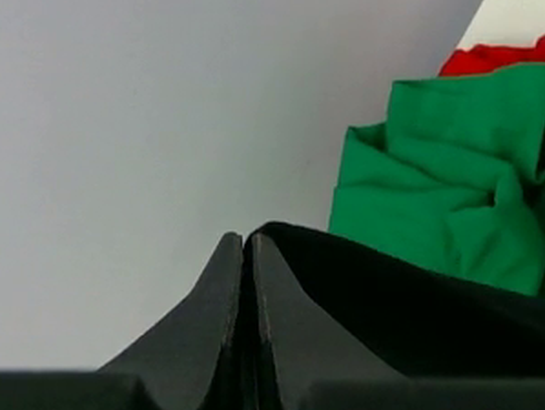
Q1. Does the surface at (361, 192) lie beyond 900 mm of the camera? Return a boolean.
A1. False

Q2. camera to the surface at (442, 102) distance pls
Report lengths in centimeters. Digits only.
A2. 50.1

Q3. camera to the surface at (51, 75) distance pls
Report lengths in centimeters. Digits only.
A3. 46.3

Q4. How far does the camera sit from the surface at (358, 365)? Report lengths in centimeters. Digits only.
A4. 8.4

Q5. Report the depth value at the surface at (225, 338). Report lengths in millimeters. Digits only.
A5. 92

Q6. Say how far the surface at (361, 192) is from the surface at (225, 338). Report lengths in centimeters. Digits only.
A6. 43.5

